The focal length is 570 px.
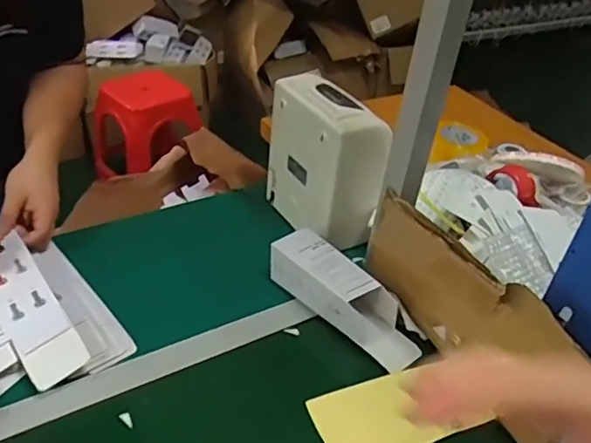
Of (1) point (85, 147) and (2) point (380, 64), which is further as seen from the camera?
(2) point (380, 64)

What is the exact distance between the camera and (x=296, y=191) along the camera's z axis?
94.8 cm

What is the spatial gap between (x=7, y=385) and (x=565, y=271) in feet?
2.156

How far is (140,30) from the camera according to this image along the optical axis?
2.396 m

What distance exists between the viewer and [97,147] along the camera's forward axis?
7.319 ft

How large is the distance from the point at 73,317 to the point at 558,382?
0.650 m

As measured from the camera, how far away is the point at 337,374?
786 mm

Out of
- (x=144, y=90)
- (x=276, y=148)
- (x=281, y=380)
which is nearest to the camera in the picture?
(x=281, y=380)

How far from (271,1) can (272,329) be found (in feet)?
6.536

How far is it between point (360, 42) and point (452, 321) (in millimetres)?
2117

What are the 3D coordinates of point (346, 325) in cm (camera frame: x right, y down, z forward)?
(6.9, 14.3, 78.4)

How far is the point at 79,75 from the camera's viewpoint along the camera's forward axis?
0.966 metres

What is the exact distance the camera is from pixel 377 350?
30.41 inches

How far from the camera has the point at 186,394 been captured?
2.469 ft

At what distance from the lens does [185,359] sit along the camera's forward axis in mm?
768

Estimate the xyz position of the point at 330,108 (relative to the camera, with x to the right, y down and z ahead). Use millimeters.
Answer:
(52, -168, 851)

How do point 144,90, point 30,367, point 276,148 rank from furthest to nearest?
1. point 144,90
2. point 276,148
3. point 30,367

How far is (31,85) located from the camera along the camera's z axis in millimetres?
924

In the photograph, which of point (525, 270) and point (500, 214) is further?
point (500, 214)

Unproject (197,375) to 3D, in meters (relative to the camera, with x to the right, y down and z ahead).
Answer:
(-0.131, 0.206, 0.767)

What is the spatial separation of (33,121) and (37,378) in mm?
427

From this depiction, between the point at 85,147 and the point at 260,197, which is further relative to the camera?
the point at 85,147

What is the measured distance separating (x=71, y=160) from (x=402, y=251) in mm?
1783
